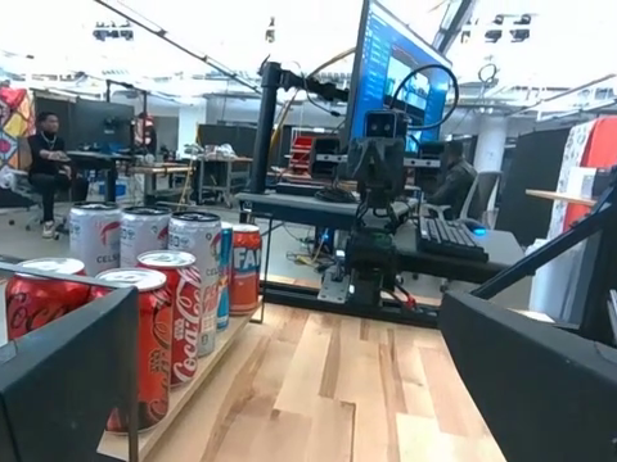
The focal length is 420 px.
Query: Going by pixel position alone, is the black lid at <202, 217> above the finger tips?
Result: Yes
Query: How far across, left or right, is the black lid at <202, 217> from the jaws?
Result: Left: 67 millimeters
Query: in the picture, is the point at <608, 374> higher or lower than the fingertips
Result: Lower
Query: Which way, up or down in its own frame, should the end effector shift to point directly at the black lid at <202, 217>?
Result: Down
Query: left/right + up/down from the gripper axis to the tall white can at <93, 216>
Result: Left: 186 millimeters, then down: 80 millimeters
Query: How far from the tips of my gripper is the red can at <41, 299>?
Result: 267 millimeters
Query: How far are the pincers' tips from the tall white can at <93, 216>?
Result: 392 millimeters
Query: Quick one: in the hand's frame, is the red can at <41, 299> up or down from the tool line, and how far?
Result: Down: 98 millimeters
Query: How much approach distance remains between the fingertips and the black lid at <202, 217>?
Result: 337 millimeters
